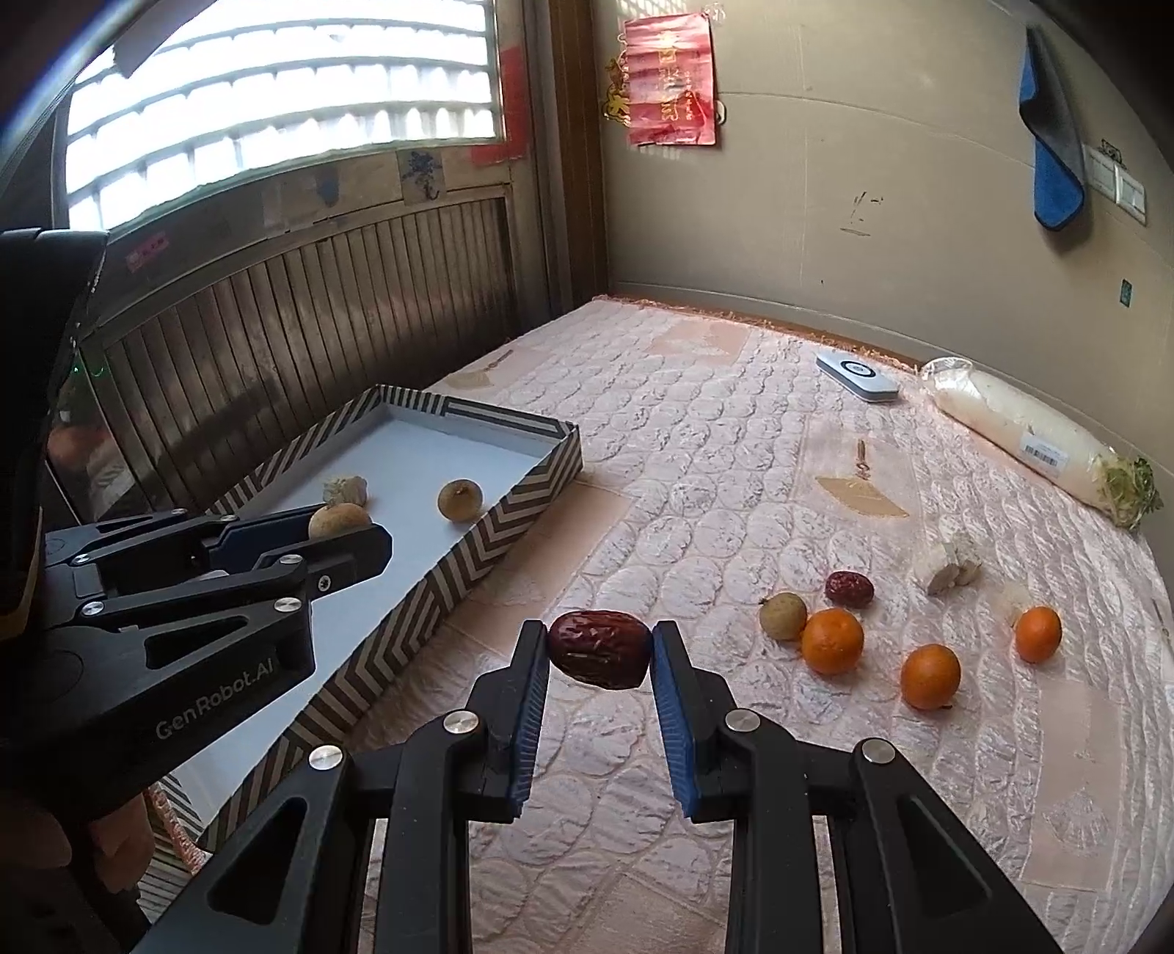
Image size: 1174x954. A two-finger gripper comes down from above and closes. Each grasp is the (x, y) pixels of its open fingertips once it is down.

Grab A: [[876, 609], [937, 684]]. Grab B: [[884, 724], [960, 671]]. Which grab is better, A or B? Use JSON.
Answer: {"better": "B", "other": "finger_hits_object"}

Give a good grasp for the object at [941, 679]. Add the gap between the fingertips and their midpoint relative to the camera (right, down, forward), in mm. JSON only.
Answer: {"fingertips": [[889, 648], [952, 725]], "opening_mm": 55, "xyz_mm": [162, 81, 167]}

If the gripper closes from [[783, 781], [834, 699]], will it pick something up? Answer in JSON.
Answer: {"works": false, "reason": "misses"}

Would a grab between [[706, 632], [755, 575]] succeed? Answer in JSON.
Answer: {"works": false, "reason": "misses"}

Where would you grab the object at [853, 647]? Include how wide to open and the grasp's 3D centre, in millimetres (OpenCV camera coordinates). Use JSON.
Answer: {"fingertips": [[776, 581], [856, 705]], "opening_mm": 80, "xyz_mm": [110, 58, 197]}

